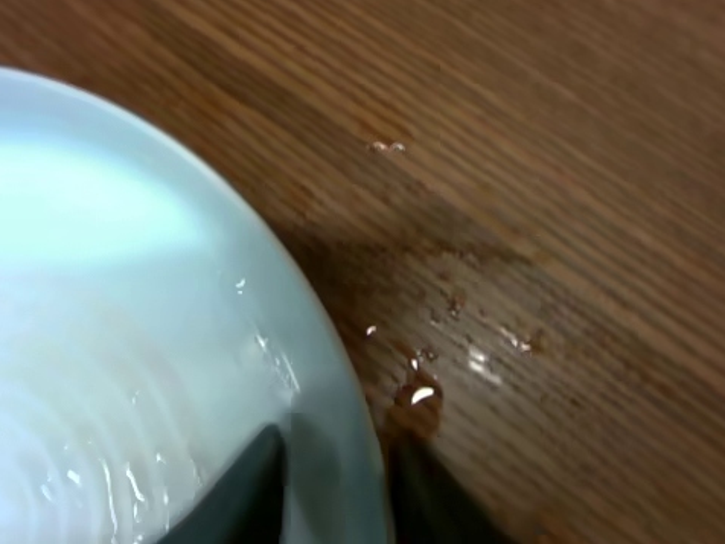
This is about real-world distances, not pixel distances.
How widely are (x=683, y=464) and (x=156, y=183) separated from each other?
5.36 inches

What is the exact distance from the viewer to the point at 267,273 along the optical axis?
0.106 metres

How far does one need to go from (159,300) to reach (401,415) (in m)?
0.061

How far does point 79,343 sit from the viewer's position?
10.4 cm

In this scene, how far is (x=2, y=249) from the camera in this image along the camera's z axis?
0.106 metres

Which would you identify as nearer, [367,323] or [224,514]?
[224,514]

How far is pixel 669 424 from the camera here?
119 millimetres

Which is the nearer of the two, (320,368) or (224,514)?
(224,514)

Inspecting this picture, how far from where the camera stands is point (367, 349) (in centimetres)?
12.0

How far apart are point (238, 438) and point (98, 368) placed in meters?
0.034

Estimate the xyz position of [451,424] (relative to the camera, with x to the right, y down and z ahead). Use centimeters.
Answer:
(2.1, 3.6, 11.8)

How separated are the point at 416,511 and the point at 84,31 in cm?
14.5

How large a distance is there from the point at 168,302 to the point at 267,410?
0.104 feet

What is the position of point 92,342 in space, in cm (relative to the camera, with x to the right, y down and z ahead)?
(-5.9, 1.5, 10.4)

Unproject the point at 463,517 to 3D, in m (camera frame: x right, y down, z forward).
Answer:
(0.012, 0.030, 0.061)

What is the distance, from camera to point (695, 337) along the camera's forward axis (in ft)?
0.401

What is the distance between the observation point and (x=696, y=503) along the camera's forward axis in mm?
117

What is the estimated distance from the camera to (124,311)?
0.105 m

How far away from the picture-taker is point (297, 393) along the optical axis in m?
0.102

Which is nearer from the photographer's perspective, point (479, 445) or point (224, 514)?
point (224, 514)

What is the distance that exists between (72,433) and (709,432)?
5.67 inches
